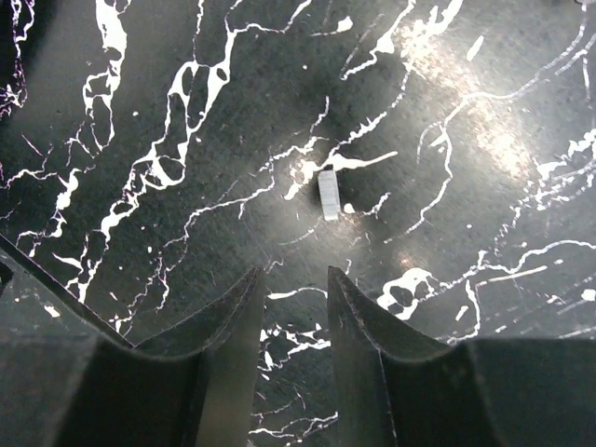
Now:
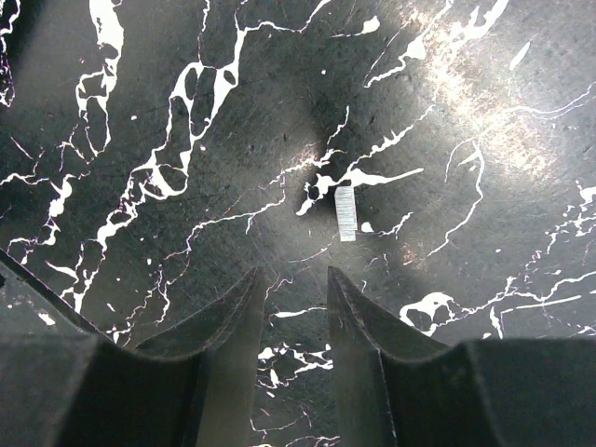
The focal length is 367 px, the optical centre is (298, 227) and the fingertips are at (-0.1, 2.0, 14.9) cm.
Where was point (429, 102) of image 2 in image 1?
[399, 91]
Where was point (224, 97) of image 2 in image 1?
[217, 92]
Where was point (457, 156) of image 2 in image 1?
[427, 139]
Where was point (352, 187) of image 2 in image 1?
[334, 171]
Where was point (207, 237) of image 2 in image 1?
[203, 224]
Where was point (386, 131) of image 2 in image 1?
[362, 118]
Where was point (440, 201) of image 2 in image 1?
[413, 181]
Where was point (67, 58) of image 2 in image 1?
[75, 61]
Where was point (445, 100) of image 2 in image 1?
[413, 88]
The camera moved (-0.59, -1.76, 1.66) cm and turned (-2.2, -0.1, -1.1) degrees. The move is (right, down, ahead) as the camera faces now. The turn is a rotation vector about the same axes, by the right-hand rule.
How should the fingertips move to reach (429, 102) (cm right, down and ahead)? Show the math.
In image 1: (399, 91)
Lens distortion: small
Corrected for the turn = (399, 91) rotated by (2.2, 0.1, 1.1) degrees = (404, 77)
Parallax in x = 404 - 429 = -25 px
Pixels from centre = 404 - 298 = 106 px
Depth = (focal length * move right - pixels from centre * move ahead) / parallax = (367 * (-0.59) - 106 * 1.66) / (-25) = (-216.53 - 175.96) / (-25) = -392.49 / (-25) = 15.7 cm
Right of the camera = (x - centre x) * depth / focal length = (429 - 298) * 15.7 / 367 = 5.6 cm
Down from the camera = (y - centre y) * depth / focal length = (102 - 227) * 15.7 / 367 = -5.3 cm
From the fingertips = (right, down, depth) - fingertips = (5.6, -5.3, 15.7) - (-0.1, 2.0, 14.9) = (5.7, -7.3, 0.8) cm
If I closed now, would that point be between the fingertips? no
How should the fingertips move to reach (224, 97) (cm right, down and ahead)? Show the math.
In image 1: (217, 92)
Lens distortion: small
Corrected for the turn = (217, 92) rotated by (2.2, 0.1, 1.1) degrees = (219, 74)
Parallax in y = 74 - 97 = -23 px
Pixels from centre = 74 - 227 = -153 px
Depth = (focal length * move down - pixels from centre * move ahead) / parallax = (367 * (-1.76) - (-153) * 1.66) / (-23) = (-645.92 - (-253.98)) / (-23) = -391.94 / (-23) = 17.0 cm
Right of the camera = (x - centre x) * depth / focal length = (224 - 298) * 17.0 / 367 = -3.4 cm
Down from the camera = (y - centre y) * depth / focal length = (97 - 227) * 17.0 / 367 = -6.0 cm
From the fingertips = (right, down, depth) - fingertips = (-3.4, -6.0, 17.0) - (-0.1, 2.0, 14.9) = (-3.3, -8.0, 2.1) cm
If I closed now, would that point be between the fingertips? no
